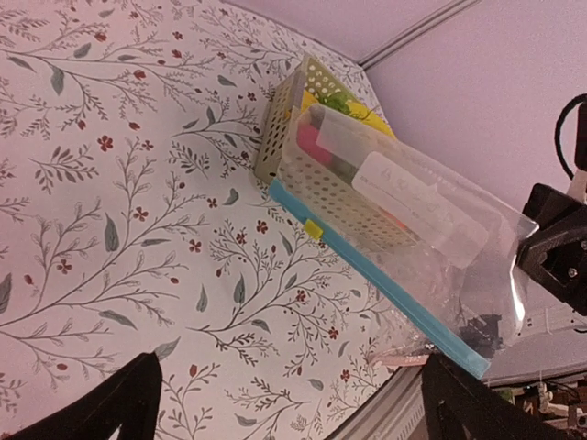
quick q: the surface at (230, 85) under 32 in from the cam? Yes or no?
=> Yes.
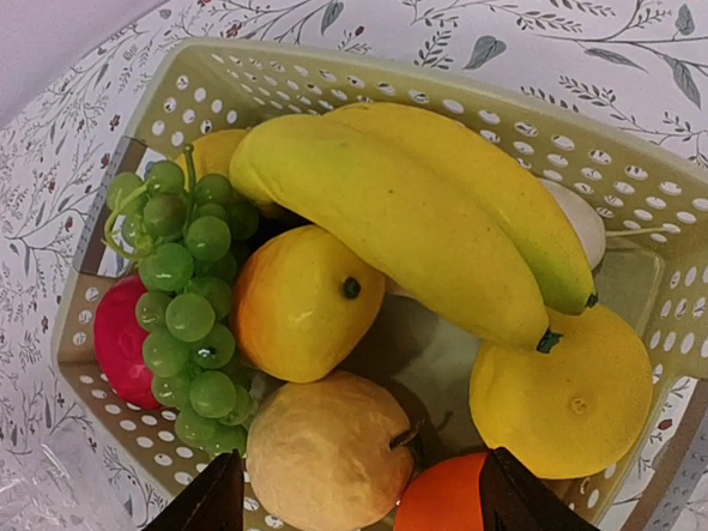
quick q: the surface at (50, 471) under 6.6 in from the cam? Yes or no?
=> No.
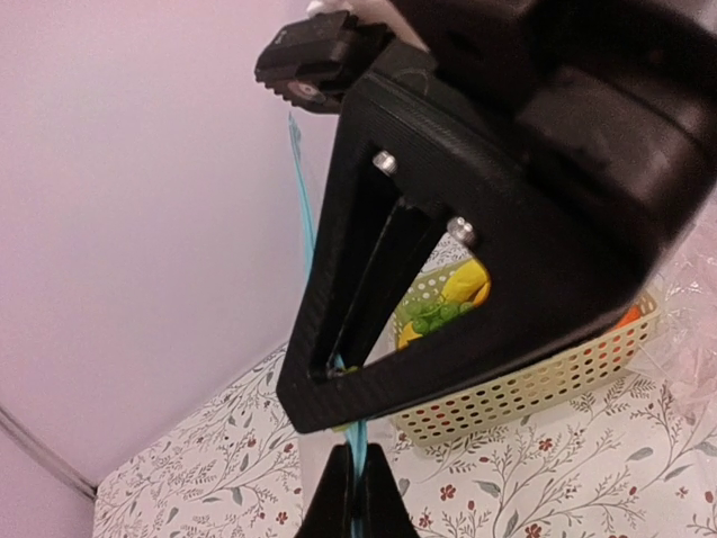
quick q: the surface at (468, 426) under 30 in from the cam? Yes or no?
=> Yes.
